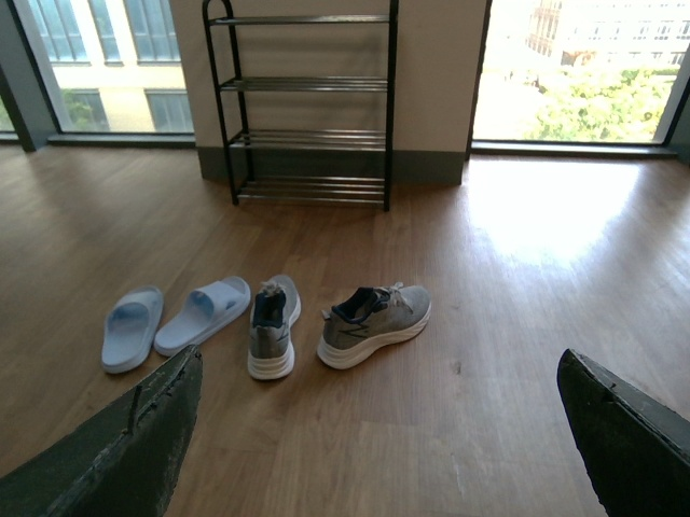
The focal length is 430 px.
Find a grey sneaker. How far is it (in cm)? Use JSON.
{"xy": [382, 317], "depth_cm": 78.5}
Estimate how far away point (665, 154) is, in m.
1.678
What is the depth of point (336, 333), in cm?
77.5
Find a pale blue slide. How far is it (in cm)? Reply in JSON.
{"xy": [217, 304], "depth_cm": 85.3}
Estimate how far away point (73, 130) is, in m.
2.016
